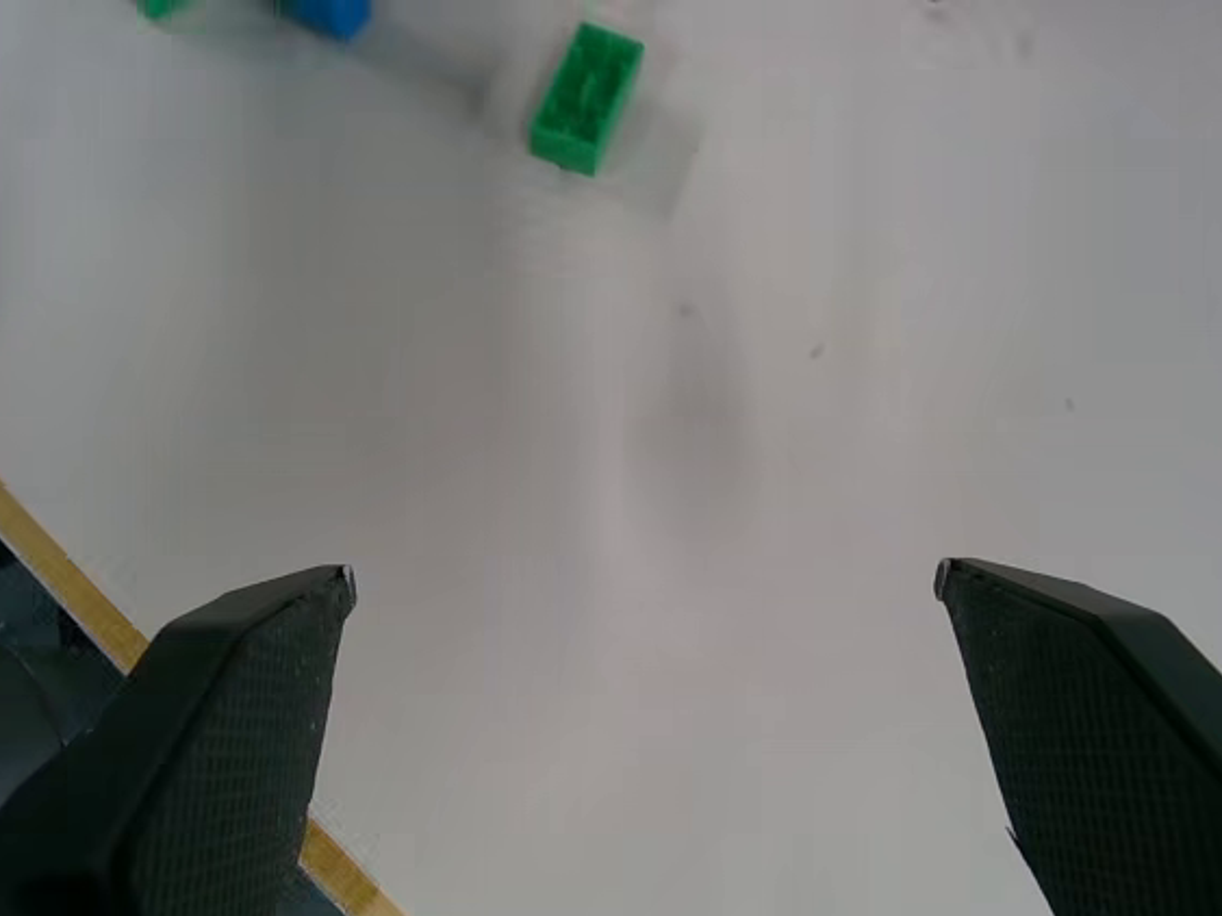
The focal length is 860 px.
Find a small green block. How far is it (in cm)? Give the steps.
Pixel: (587, 98)
Edge pixels: (550, 82), (620, 113)
Size in pixels = sqrt((620 - 550)**2 + (113 - 82)**2) = 77 px
Physical size ~ 1.8 cm
Depth = focal length * physical size / size in pixels = 860 * 1.8 / 77 = 20.1 cm
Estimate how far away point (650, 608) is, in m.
0.176
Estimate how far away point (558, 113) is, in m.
0.193
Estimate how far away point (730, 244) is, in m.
0.203
